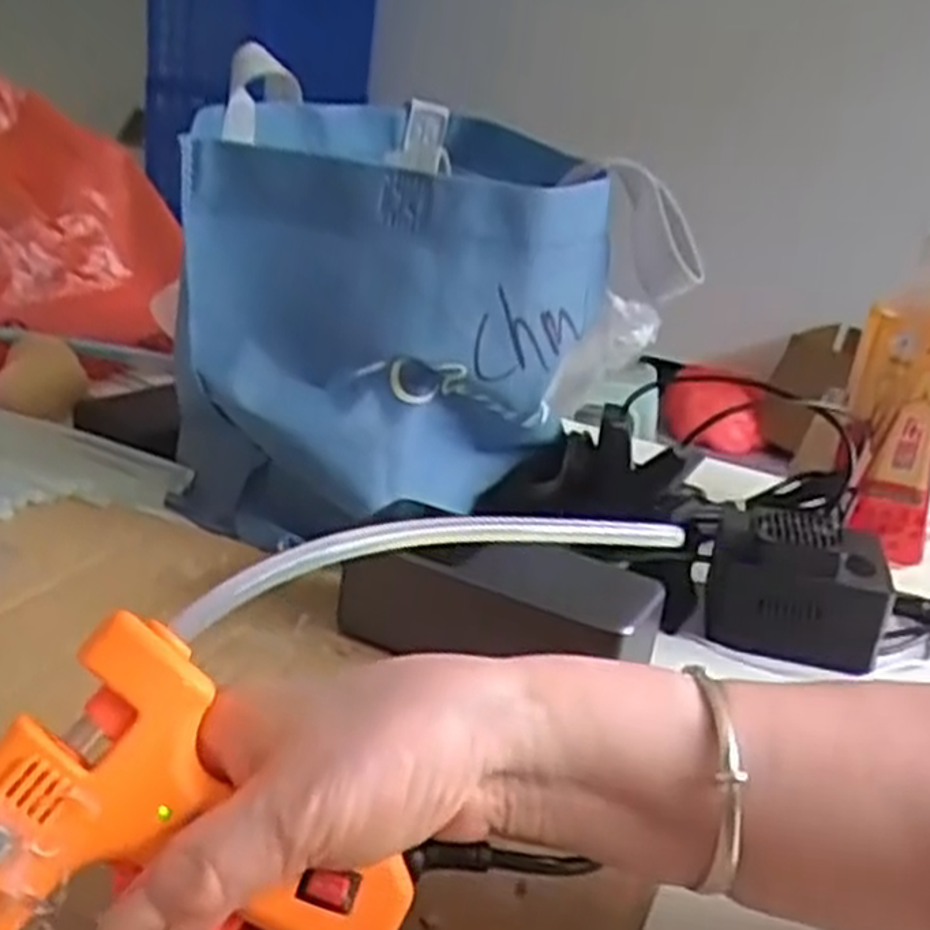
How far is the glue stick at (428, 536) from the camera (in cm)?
35.3
